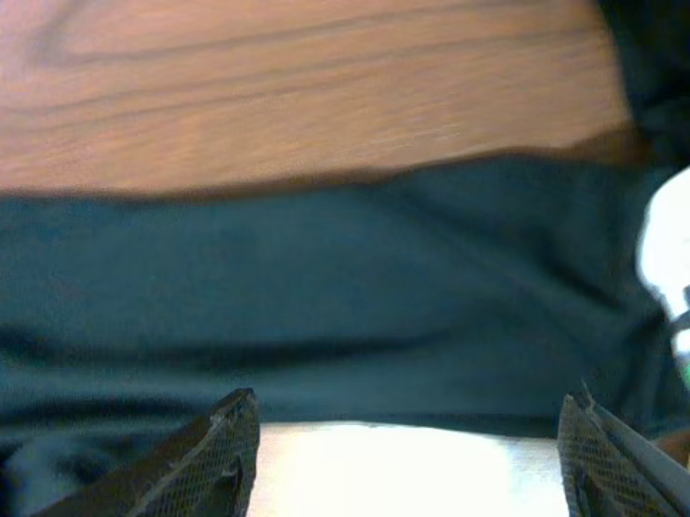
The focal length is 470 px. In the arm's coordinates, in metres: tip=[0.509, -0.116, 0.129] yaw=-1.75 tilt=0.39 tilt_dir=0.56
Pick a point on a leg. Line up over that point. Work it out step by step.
Leg: pixel (314, 273)
Spot straight below the gripper: (487, 287)
Error right in the image: about -0.094 m
Error up in the image: about 0.002 m
Image right, in the arm's axes = (cos(yaw), sin(yaw)) = (cos(-1.75), sin(-1.75)) = (-0.178, -0.984)
Image up, in the arm's axes = (-sin(yaw), cos(yaw)) = (0.984, -0.178)
Move = error right * image right + error up * image up = -0.094 * (-0.178, -0.984) + 0.002 * (0.984, -0.178) = (0.019, 0.092) m
Goal = tip + move = (0.509, -0.116) + (0.019, 0.092) = (0.528, -0.024) m
Length of the move = sqrt(0.019^2 + 0.092^2) = 0.094 m
Lined up before moving (within 0.02 m)? 0.094 >= 0.02, so no
